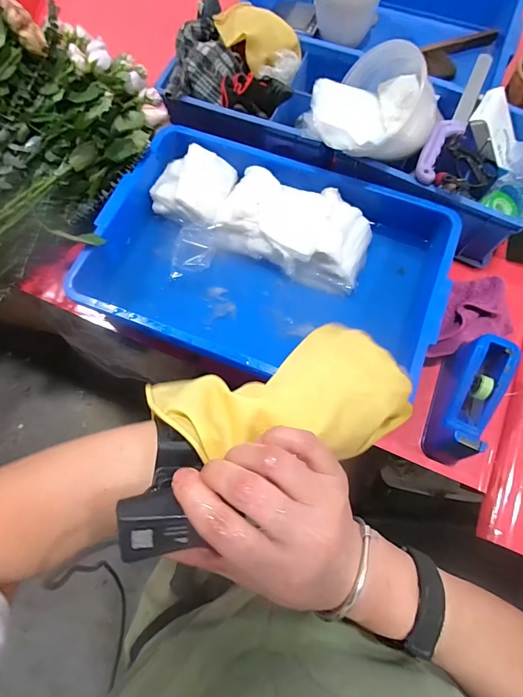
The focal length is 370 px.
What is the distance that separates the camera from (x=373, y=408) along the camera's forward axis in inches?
11.32

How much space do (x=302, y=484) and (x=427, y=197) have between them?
0.63 metres

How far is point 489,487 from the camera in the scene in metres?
0.63

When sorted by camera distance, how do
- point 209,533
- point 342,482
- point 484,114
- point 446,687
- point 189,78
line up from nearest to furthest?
point 209,533 → point 342,482 → point 446,687 → point 484,114 → point 189,78

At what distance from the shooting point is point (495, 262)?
75.6cm

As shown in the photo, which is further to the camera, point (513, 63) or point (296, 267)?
point (513, 63)

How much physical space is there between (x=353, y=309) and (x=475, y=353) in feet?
0.73

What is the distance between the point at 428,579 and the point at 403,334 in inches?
18.43

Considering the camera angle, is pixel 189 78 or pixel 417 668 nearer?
pixel 417 668

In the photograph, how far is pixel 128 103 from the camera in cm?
69.6

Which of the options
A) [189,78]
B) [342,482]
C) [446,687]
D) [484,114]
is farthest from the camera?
[189,78]

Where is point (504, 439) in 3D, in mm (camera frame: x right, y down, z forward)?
(422, 159, 650)

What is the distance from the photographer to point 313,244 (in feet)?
2.17

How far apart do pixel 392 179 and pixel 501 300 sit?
0.980ft

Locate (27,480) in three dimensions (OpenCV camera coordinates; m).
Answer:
(-0.147, 0.083, 0.235)

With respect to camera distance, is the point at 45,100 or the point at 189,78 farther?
the point at 189,78

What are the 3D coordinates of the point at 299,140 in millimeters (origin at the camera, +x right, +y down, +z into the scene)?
(72, -391, 699)

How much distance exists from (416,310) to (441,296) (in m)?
0.09

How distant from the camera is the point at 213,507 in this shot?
19.6 cm

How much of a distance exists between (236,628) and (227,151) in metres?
0.74

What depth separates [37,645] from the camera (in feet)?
3.86

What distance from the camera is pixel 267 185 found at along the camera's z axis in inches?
27.38

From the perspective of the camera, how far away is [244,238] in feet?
2.30
